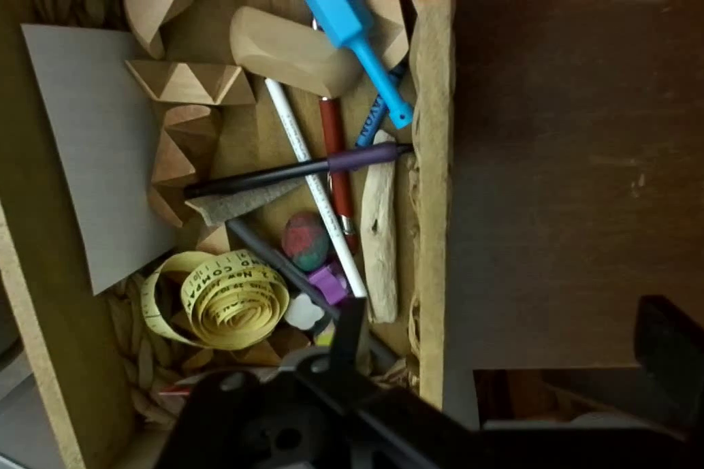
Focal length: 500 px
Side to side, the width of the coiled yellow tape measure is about 2.2 inches.
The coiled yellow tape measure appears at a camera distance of 11.3 inches.
